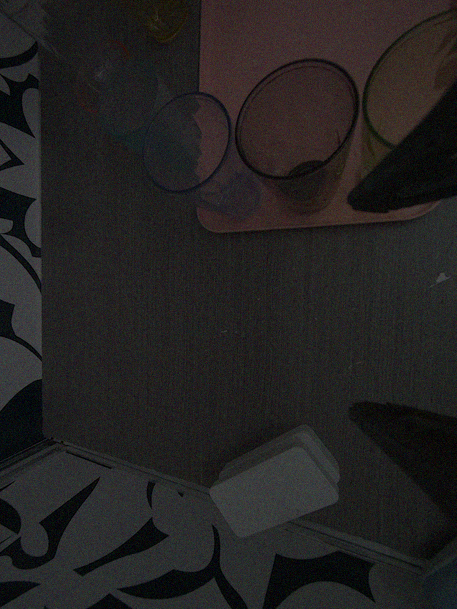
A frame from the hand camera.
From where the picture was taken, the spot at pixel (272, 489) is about 0.295 metres away.
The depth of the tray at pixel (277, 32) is 0.333 metres.
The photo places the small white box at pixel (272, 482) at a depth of 0.295 metres.
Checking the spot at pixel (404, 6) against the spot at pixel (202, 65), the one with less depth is the spot at pixel (404, 6).
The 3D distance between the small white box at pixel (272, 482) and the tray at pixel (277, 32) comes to 0.553 metres.
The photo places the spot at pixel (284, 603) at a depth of 0.305 metres.
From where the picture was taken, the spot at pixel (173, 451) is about 0.406 metres away.
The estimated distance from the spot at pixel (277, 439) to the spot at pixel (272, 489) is 0.059 metres.
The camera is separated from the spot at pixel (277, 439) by 0.340 metres.
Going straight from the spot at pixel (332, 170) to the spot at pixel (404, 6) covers 0.250 metres.
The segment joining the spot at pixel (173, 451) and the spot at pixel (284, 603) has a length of 0.217 metres.
